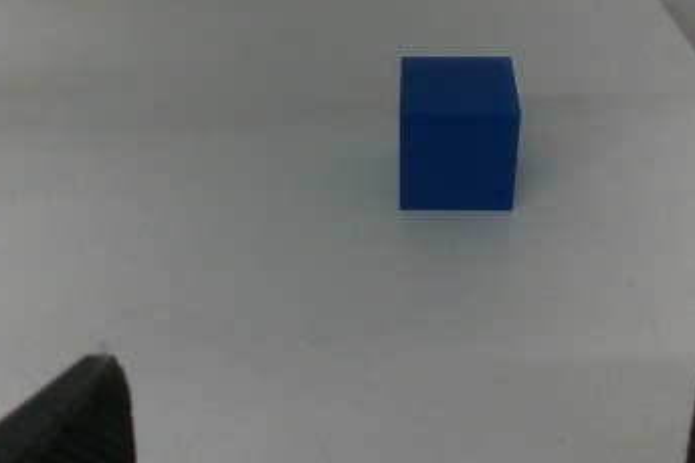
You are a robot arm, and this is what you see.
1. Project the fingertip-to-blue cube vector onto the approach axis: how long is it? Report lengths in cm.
25.3
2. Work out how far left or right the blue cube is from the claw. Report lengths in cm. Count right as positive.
+3.3
